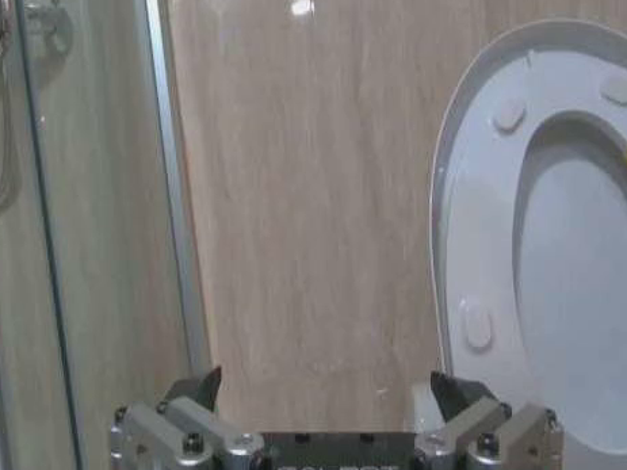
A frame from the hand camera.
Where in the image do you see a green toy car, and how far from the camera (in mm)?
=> I don't see any green toy car in this image.
Depth to the surface at (247, 103), please. Answer in a sentence.
=> The surface at (247, 103) sits about 870 mm away.
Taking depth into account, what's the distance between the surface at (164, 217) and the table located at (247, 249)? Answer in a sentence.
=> I'd need a view that shows the table, and this one doesn't.
Estimate the distance from the camera to the raised lid. Tell me briefly.
=> Somewhere near 540 mm.
